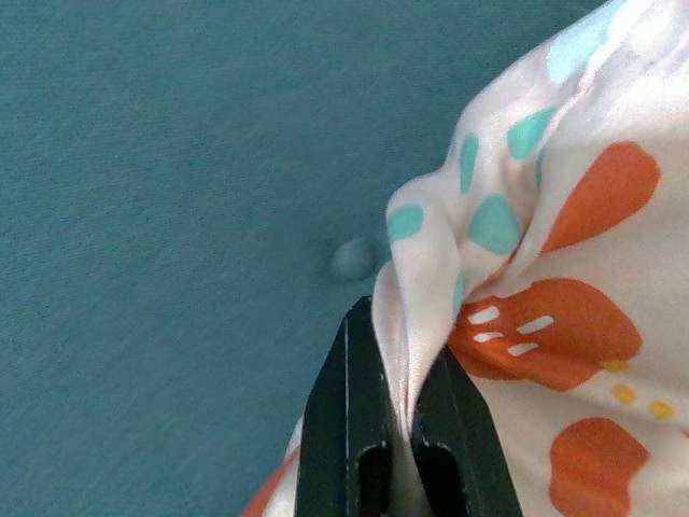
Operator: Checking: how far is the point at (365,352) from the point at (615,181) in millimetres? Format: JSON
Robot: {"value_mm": 60}
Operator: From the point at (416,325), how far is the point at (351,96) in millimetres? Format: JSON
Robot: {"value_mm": 142}
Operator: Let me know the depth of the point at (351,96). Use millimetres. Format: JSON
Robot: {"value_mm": 190}
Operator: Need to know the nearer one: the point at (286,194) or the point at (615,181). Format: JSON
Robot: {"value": "point at (615,181)"}
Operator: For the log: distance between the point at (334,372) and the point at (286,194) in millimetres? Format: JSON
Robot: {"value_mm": 128}
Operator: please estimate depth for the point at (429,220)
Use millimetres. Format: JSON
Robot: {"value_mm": 82}
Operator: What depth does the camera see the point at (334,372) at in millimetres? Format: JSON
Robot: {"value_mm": 72}
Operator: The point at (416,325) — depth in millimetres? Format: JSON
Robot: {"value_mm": 74}
